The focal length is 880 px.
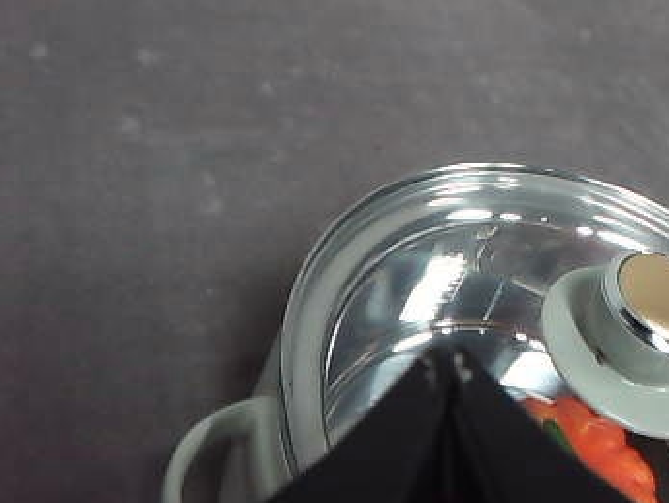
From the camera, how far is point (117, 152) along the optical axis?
548 millimetres

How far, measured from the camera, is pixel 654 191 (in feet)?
2.119

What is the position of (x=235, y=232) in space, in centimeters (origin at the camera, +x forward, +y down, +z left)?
(52.5, -1.2, 5.7)

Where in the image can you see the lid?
(452, 257)

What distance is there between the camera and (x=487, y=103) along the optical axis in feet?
2.206

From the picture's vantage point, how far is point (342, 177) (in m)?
0.577

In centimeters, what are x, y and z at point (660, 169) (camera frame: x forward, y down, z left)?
(66.8, -6.4, -25.6)

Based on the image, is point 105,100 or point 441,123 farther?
point 441,123

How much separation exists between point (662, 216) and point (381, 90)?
0.988ft

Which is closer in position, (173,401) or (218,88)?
(173,401)

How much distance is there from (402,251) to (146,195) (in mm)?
217

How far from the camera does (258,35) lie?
2.169 feet

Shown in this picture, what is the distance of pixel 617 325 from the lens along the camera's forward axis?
27.6 cm

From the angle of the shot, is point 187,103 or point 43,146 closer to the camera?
point 43,146

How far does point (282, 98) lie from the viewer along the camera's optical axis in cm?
61.9

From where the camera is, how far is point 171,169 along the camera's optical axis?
54.8cm

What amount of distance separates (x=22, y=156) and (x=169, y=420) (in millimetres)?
191

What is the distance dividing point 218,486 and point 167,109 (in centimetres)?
26.3
